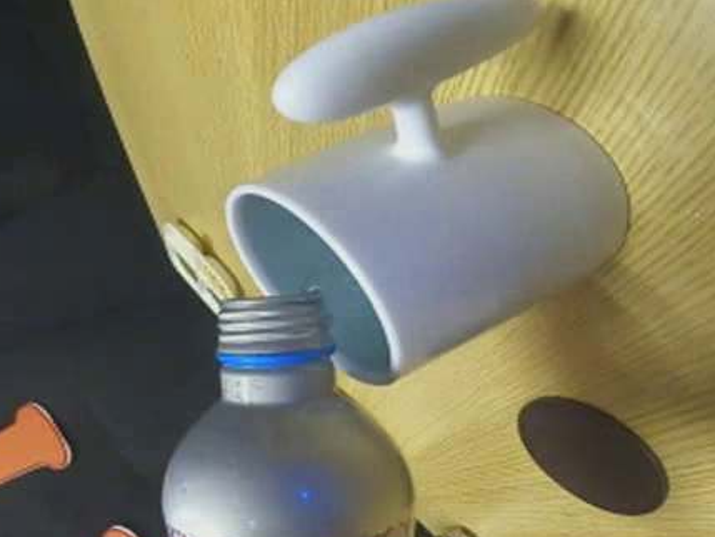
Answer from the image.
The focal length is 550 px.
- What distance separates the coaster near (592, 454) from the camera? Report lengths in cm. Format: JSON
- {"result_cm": 21.6}
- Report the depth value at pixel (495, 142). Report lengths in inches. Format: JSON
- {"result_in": 4.9}
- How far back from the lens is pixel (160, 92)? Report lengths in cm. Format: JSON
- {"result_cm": 37.0}
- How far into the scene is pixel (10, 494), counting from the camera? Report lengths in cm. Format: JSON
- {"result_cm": 63.2}
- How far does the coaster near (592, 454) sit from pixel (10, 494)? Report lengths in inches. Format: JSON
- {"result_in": 31.7}
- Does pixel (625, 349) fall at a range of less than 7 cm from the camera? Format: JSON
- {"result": false}
